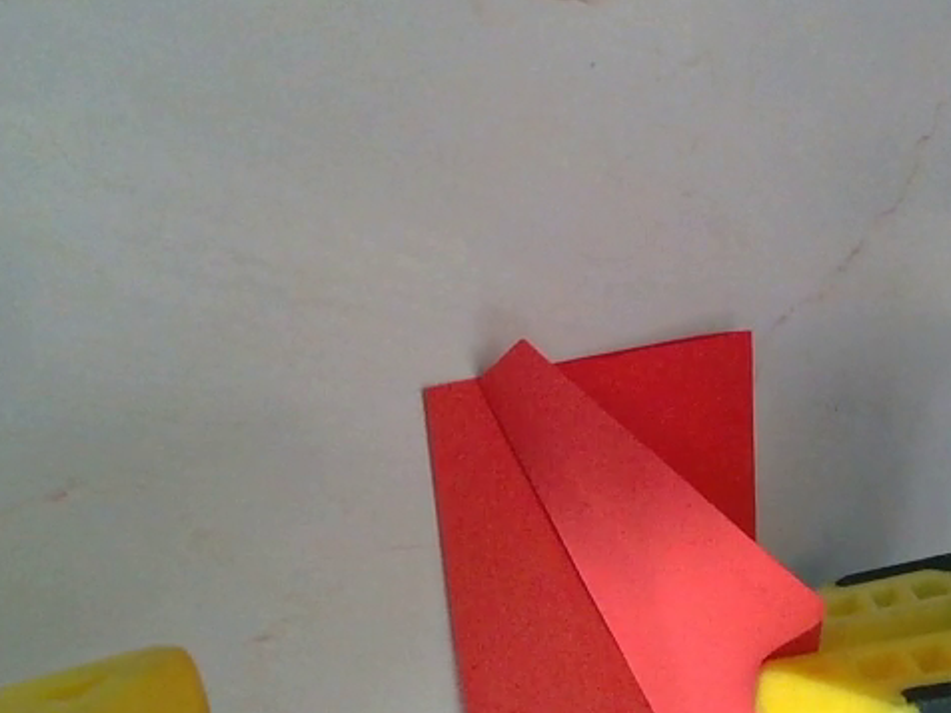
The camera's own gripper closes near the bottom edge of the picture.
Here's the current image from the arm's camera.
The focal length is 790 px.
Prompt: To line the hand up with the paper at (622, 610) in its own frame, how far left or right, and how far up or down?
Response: Move the gripper 0.3 in to the right and 2.1 in down.

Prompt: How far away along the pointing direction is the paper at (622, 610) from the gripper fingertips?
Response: That'd be 2.9 in.

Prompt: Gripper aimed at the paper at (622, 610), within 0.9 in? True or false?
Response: false

